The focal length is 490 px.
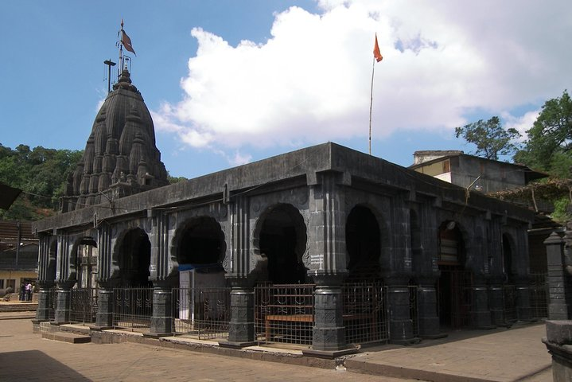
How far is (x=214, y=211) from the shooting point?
14555mm

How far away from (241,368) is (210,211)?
5261mm

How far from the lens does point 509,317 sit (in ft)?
61.2

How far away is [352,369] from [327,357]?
609 millimetres

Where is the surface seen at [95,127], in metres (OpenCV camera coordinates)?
(-14.56, -4.84, 37.59)

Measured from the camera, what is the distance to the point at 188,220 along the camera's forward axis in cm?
1559

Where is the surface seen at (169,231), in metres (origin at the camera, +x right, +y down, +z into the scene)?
(-3.86, 1.35, 16.22)

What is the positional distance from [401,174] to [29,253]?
46.5 m

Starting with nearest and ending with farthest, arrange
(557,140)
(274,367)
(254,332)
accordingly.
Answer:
(274,367)
(254,332)
(557,140)

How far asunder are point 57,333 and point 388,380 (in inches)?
577

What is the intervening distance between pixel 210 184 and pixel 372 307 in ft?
18.9

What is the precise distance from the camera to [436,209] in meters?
14.6

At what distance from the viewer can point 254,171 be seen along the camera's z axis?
1308 centimetres

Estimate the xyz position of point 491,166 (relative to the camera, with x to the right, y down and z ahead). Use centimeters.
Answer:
(1227, -145, 2934)

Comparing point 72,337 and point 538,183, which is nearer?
point 72,337

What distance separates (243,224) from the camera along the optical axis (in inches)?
526

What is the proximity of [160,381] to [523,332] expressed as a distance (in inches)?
452

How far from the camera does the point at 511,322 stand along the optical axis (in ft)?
58.2

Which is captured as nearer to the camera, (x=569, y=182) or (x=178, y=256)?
(x=178, y=256)

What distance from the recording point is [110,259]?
19.1 meters

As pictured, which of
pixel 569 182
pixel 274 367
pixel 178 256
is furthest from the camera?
pixel 569 182

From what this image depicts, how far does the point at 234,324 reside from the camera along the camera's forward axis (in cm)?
1286
